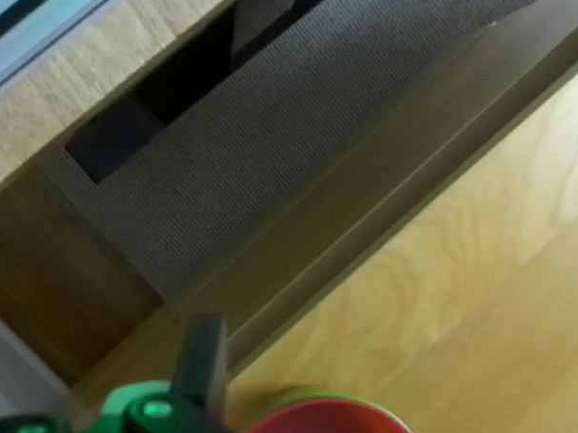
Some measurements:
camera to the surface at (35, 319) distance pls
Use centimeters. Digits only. 119
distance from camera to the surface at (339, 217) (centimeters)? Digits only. 53
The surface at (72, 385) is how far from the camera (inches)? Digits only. 47
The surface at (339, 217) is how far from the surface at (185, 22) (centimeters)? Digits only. 19
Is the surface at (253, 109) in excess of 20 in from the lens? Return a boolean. True
